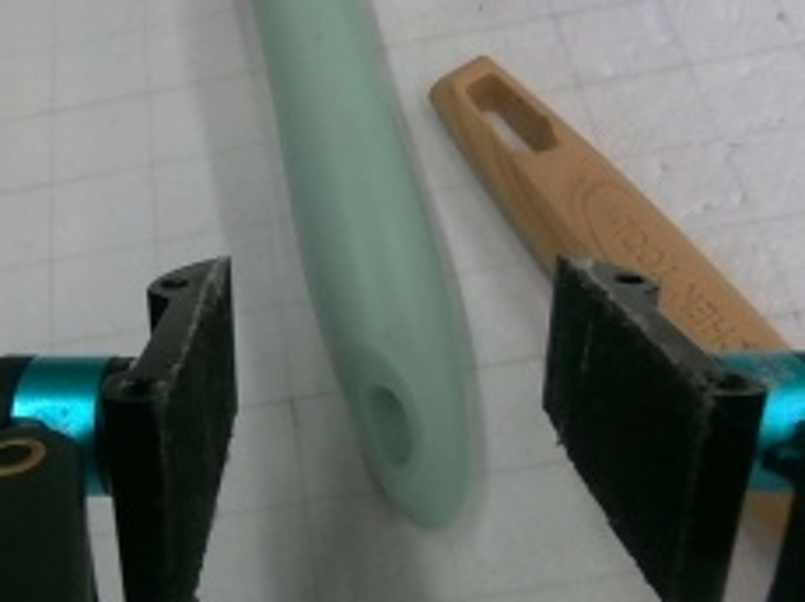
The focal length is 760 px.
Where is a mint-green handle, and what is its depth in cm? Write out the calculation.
Position in the image: (383, 299)
Edge pixels: (300, 228), (417, 191)
Size in pixels = sqrt((417 - 300)^2 + (228 - 191)^2) = 123 px
Physical size ≈ 2.2 cm
Distance from the camera = focal length * physical size / size in pixels = 760 * 2.2 / 123 = 13.6 cm
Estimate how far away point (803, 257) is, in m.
0.142
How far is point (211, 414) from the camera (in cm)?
8.6
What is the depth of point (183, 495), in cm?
7.5
